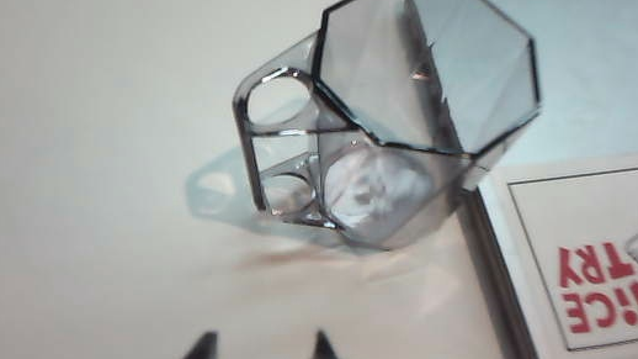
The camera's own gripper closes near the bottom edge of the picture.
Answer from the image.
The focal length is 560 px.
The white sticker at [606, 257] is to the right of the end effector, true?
Yes
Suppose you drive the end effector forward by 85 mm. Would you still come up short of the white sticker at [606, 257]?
Yes
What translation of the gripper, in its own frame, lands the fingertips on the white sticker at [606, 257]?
Right: 134 mm; down: 91 mm; forward: 126 mm
